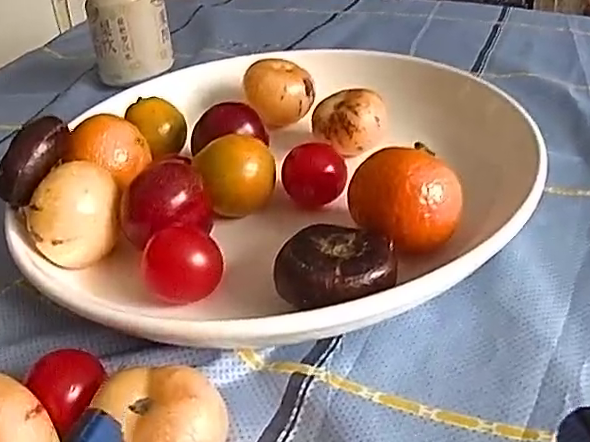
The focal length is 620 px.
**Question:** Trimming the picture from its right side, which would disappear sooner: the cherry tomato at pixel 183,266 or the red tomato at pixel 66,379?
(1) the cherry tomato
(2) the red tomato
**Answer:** 1

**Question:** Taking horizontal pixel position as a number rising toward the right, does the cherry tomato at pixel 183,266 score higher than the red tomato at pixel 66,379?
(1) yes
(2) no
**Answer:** 1

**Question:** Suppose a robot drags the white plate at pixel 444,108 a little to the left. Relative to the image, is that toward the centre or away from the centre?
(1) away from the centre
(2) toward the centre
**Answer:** 2

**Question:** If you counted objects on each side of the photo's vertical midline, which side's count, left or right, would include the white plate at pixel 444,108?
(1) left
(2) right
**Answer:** 2

